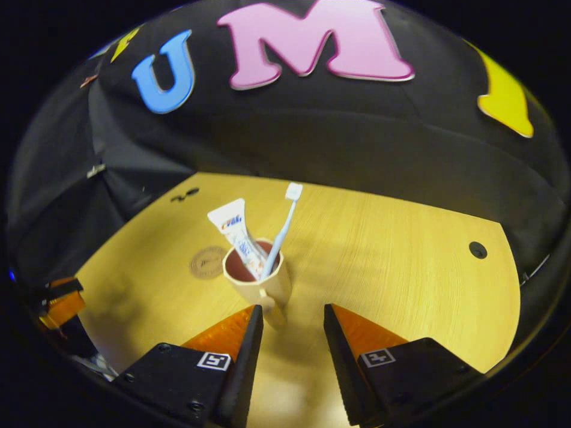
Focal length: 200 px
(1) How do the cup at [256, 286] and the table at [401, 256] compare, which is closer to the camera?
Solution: I'd say the cup.
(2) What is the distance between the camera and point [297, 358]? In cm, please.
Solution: Approximately 19.3 cm.
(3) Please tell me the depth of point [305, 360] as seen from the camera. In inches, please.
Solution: Roughly 7.4 in from the viewpoint.
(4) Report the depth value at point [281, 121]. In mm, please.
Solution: I'd say 429 mm.
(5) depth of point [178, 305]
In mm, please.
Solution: Maybe 281 mm.
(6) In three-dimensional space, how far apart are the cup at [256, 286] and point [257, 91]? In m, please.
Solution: About 0.463 m apart.
